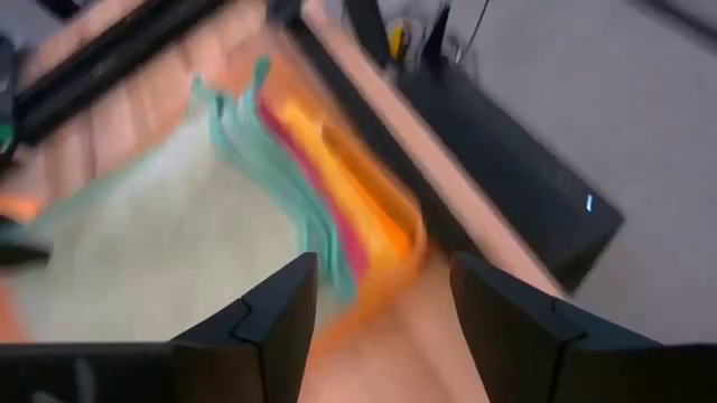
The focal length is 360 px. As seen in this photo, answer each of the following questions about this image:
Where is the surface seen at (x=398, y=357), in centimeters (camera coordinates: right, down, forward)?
(2.4, 9.0, 21.2)

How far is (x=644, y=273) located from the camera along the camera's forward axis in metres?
0.769

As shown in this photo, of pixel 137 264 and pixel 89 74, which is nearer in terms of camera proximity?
pixel 137 264

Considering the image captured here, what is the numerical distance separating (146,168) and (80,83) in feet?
0.782

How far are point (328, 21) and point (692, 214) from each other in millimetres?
912

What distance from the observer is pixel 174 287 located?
0.696 ft

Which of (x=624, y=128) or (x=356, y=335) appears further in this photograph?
(x=624, y=128)

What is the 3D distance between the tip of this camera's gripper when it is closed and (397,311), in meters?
0.122

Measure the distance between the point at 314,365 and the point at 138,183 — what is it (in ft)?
0.535

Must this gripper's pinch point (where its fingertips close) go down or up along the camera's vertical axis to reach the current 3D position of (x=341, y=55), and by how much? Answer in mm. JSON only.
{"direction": "up", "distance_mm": 135}

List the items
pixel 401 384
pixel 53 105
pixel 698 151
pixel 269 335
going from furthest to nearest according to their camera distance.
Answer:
pixel 698 151, pixel 53 105, pixel 401 384, pixel 269 335

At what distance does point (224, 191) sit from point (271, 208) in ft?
0.114

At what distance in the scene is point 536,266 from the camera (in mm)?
197

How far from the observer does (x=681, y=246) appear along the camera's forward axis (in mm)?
768

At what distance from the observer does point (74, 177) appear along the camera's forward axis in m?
0.367

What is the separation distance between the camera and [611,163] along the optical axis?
0.875 m

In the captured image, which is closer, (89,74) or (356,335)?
(356,335)

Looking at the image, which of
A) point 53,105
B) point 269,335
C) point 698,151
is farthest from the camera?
point 698,151

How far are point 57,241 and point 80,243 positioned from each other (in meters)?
0.017

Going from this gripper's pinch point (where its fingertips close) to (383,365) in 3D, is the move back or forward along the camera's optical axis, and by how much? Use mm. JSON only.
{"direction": "forward", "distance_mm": 104}

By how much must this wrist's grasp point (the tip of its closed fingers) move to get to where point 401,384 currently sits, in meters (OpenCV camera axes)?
(0.015, 0.084, 0.097)

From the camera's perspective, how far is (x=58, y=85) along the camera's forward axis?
1.292 ft

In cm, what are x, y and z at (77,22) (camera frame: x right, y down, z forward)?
(-34.1, -22.2, 44.3)

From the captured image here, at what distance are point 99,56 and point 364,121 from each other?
333 mm

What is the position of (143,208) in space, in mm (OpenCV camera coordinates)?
(-135, 3, 231)

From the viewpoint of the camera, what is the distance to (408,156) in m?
0.238

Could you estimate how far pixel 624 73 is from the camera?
0.954 meters
